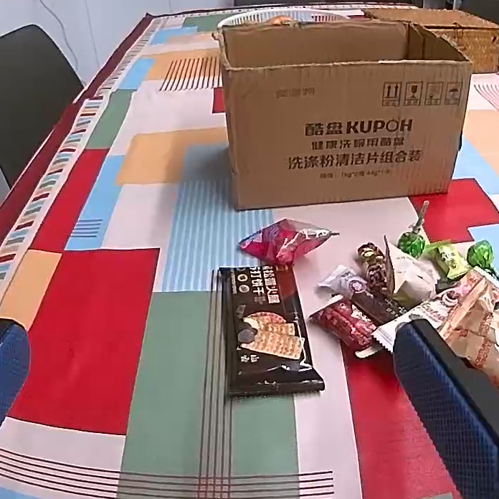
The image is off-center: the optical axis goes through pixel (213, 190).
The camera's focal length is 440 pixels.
Operator: Report x, y, z in inches for the dark cracker pack, relative to the camera, with axes x right, y down, z forward.
Robot: (1.5, 3.8, 11.7)
